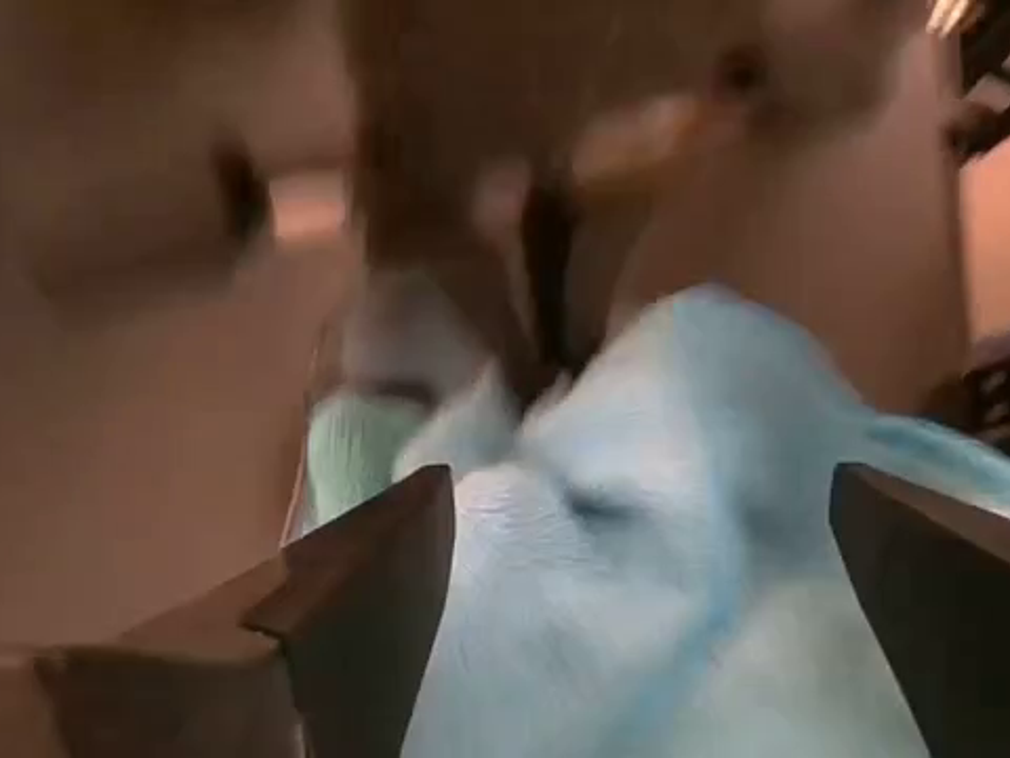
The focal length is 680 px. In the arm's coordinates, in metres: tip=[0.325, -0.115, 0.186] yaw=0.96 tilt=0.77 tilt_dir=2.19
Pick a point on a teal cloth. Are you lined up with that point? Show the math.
Teal cloth: at (634, 569)
Where the gripper would land, going straight down: (563, 543)
Gap right in the image ≈ 0.015 m
Gap up in the image ≈ -0.005 m
Image right, in the arm's axes = (cos(yaw), sin(yaw)) = (cos(0.96), sin(0.96)) = (0.574, 0.819)
Image up, in the arm's axes = (-sin(yaw), cos(yaw)) = (-0.819, 0.574)
Move = gap right * image right + gap up * image up = 0.015 * (0.574, 0.819) + (-0.005) * (-0.819, 0.574) = (0.013, 0.009) m
New position = tip + move = (0.325, -0.115) + (0.013, 0.009) = (0.338, -0.106) m
Distance to move = sqrt(0.013^2 + 0.009^2) = 0.016 m
Lined up (within 0.02 m)? 0.016 < 0.02, so yes
